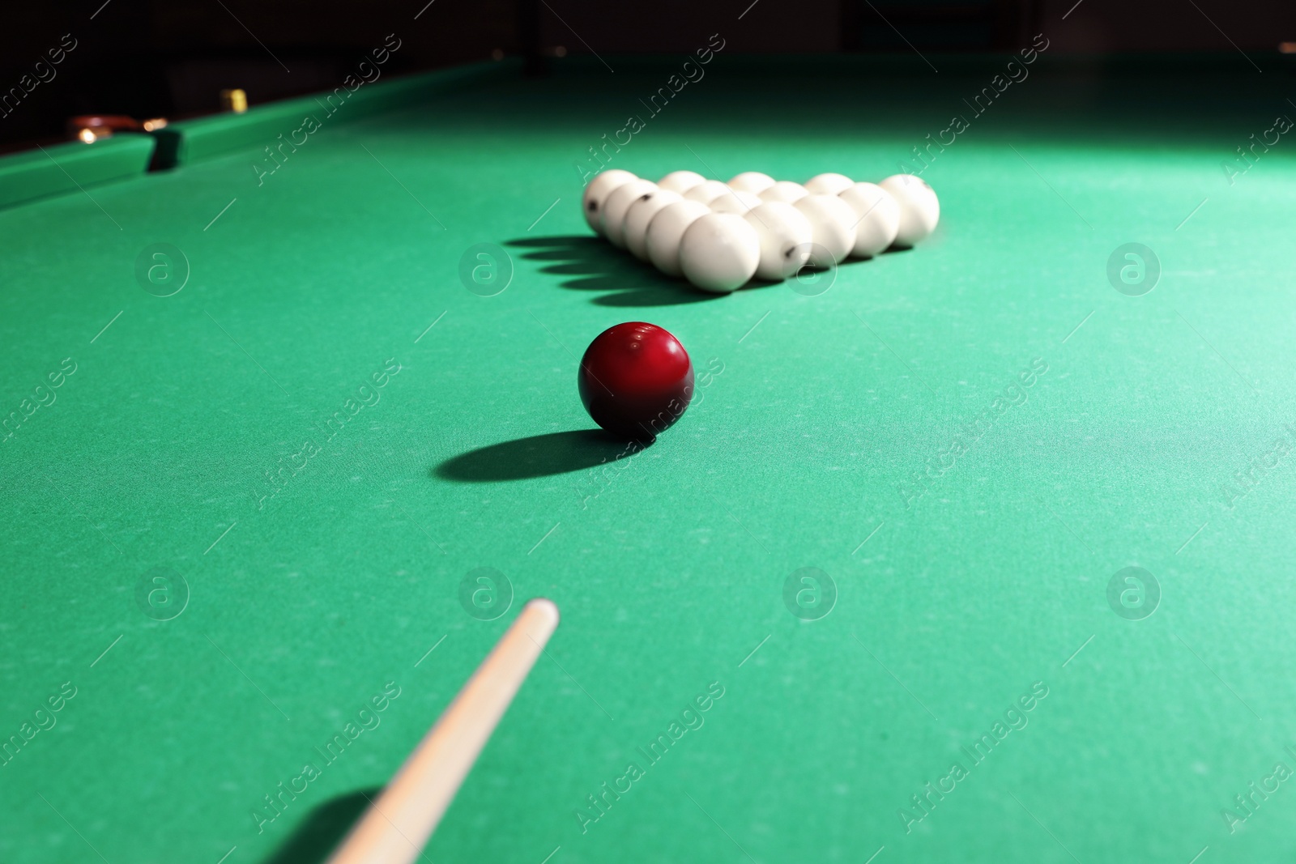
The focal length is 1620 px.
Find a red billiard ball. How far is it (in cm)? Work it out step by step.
Position in the image: (635, 380)
Endpoints: (621, 324), (651, 440)
Apparent span = √((651 − 621)² + (440 − 324)²) = 120 px
Physical span ≈ 7.2 cm
Depth = focal length × physical span ÷ apparent span = 1620 × 7.2 ÷ 120 = 97.2 cm
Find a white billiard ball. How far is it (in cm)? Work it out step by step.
Position in the image: (719, 253)
Endpoints: (684, 278), (751, 227)
Apparent span = √((751 − 684)² + (278 − 227)²) = 84 px
Physical span ≈ 6.4 cm
Depth = focal length × physical span ÷ apparent span = 1620 × 6.4 ÷ 84 = 123.4 cm
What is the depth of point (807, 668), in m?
0.770
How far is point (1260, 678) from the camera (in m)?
0.762
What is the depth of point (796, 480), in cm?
92.6
